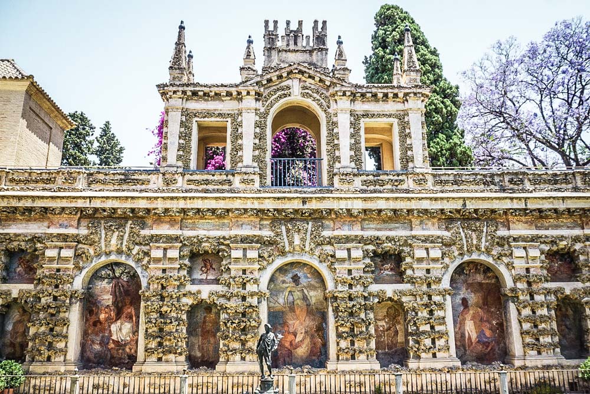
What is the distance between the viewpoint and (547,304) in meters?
16.4

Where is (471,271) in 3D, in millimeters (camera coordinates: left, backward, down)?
(-6886, -17297, 2909)

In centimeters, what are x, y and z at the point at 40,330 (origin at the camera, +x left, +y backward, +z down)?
(895, -1561, 470)

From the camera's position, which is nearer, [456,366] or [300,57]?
[456,366]

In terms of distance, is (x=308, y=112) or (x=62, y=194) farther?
(x=308, y=112)

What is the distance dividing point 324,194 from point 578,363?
1097 cm

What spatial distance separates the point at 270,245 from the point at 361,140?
5.78 meters

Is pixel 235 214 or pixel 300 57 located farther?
pixel 300 57

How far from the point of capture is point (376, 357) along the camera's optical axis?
16.4m

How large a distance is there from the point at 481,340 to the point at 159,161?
831 inches

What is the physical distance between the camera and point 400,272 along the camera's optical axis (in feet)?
55.6

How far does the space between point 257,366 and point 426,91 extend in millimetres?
12770

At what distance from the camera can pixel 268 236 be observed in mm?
16812

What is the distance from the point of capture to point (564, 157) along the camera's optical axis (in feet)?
86.8

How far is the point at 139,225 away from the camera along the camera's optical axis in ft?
55.4

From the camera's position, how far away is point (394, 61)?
22172 mm

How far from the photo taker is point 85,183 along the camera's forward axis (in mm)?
17297

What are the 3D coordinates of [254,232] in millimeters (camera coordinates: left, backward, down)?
(1538, -16891, 1336)

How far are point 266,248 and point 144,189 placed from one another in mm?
5317

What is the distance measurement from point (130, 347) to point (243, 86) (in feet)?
36.4

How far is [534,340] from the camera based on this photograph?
1608 cm
